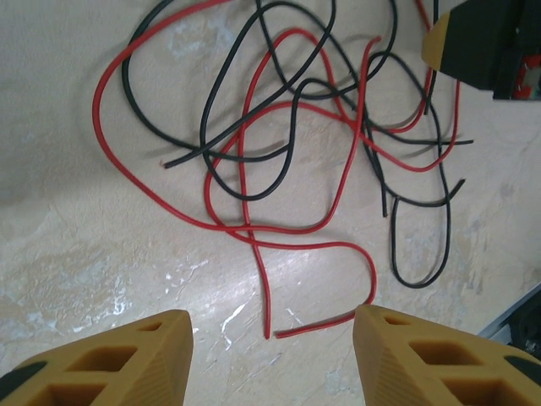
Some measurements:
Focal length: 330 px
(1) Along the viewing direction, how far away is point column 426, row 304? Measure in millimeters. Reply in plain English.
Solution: The distance from the camera to point column 426, row 304 comes out to 286 mm.
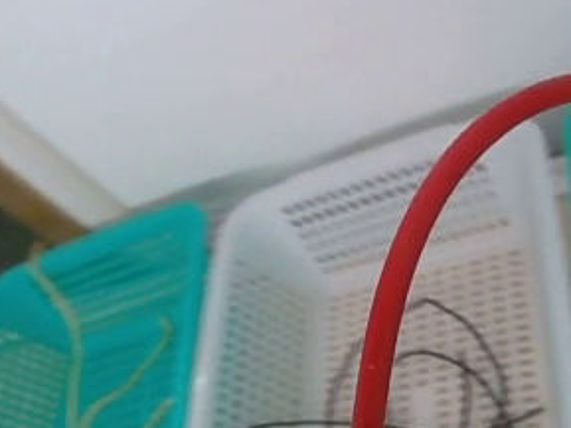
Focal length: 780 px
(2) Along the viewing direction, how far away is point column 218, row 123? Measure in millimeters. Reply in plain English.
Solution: The distance from the camera to point column 218, row 123 comes out to 728 mm.
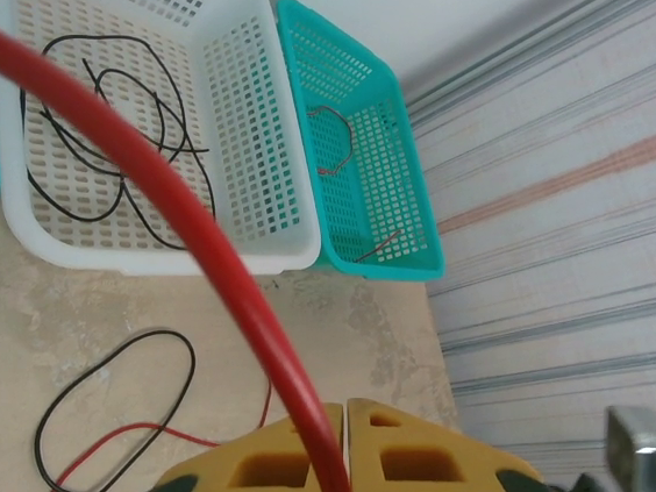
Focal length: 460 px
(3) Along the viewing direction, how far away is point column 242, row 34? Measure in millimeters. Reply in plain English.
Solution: The distance from the camera to point column 242, row 34 comes out to 515 mm.
